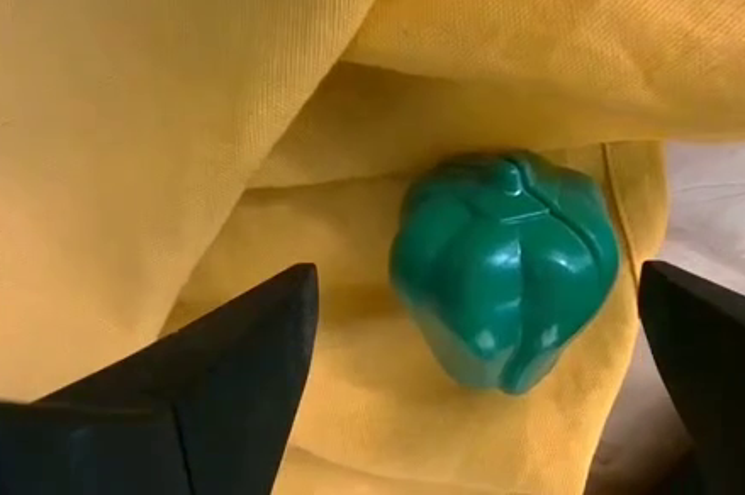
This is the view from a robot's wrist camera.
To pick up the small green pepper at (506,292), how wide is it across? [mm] 45
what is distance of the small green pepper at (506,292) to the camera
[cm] 10.6
